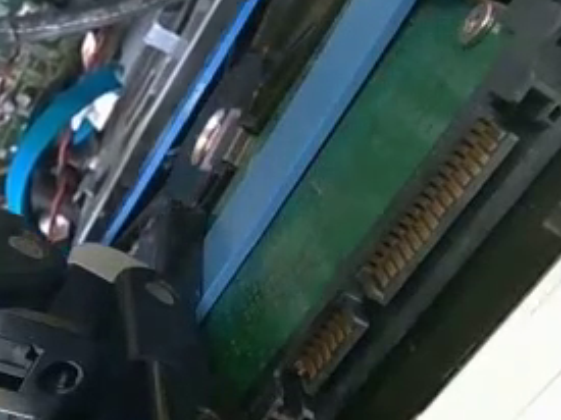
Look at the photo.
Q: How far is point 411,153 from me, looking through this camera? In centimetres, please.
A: 10.3 cm
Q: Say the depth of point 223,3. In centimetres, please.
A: 19.3 cm
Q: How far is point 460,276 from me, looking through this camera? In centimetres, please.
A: 9.9 cm
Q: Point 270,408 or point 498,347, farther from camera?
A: Point 498,347
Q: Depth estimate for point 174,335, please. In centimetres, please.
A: 10.4 cm
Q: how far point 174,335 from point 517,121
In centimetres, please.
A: 4.9 cm
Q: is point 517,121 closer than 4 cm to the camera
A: No
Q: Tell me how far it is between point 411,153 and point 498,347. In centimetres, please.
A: 33.7 cm
